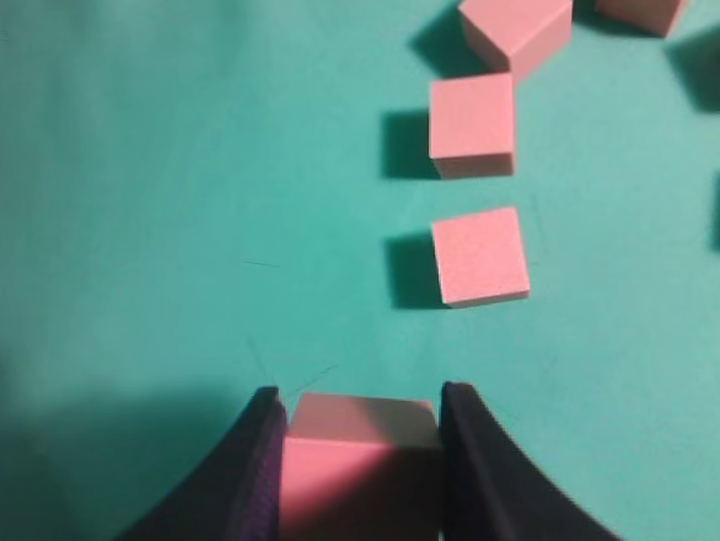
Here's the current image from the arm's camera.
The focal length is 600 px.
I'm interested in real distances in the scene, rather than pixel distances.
range the spot at (670, 341) to the spot at (90, 156) - 27.9 centimetres.
camera depth of the spot at (670, 341) - 22.2 centimetres.
spatial distance the spot at (157, 478) to the spot at (692, 54) - 28.2 centimetres.
the spot at (567, 325) distance from the spot at (241, 191) - 15.5 centimetres.
additional distance the spot at (90, 156) beyond the spot at (692, 54) - 7.4 centimetres.
